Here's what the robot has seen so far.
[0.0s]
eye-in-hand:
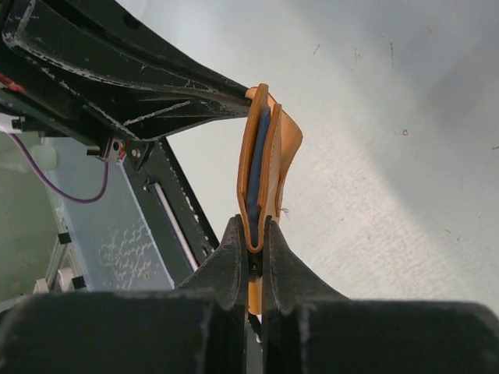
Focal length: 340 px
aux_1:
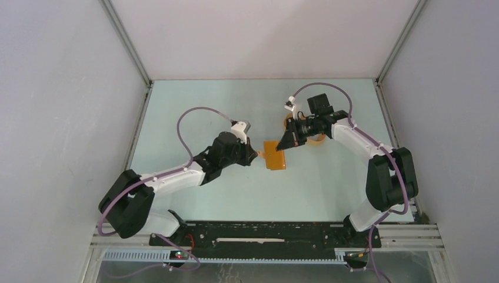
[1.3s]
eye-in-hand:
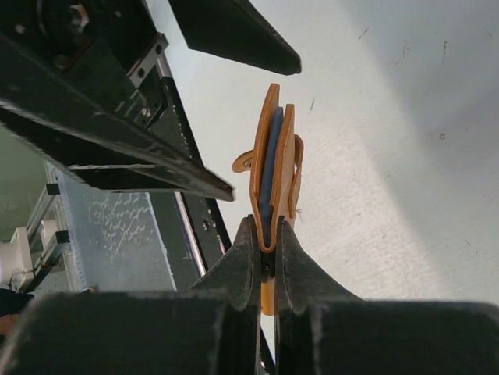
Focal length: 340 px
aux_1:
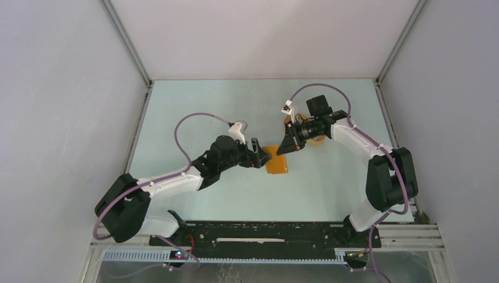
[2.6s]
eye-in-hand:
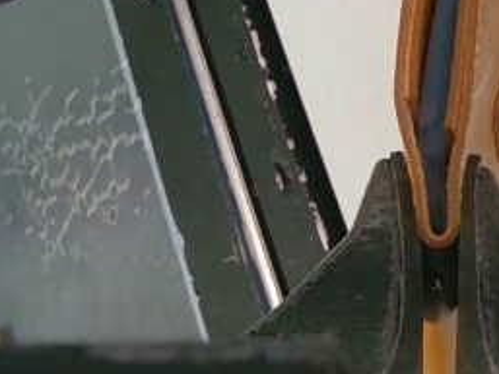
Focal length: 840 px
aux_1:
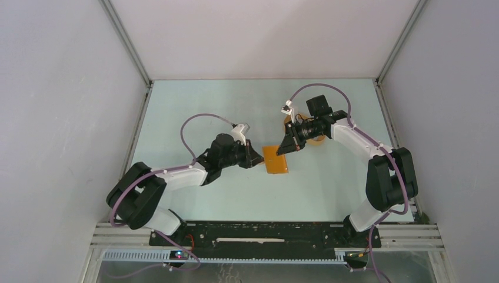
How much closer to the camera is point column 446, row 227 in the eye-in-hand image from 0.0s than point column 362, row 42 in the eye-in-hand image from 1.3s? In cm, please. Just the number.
4.2
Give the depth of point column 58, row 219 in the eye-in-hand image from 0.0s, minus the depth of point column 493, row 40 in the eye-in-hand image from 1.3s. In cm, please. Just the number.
71.6
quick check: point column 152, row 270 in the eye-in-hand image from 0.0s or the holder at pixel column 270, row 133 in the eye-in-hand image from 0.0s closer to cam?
holder at pixel column 270, row 133 in the eye-in-hand image from 0.0s
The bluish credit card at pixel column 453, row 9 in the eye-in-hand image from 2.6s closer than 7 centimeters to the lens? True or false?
False
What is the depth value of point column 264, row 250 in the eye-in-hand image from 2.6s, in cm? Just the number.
44.4
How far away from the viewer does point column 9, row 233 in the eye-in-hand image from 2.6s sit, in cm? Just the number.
72.3
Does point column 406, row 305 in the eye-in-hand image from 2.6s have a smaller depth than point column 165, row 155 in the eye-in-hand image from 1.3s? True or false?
True
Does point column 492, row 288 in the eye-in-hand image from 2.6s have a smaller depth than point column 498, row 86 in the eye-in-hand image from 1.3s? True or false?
True
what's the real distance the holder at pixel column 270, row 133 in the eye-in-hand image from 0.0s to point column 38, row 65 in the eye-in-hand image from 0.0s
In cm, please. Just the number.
10.6
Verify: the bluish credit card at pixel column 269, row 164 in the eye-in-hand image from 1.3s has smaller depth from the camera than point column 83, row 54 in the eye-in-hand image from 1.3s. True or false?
True
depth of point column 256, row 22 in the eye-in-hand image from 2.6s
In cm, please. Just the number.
43.3
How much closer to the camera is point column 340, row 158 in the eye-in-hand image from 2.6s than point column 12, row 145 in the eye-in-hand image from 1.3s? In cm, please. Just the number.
105.0
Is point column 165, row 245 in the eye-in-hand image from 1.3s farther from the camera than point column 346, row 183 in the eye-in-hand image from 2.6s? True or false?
True
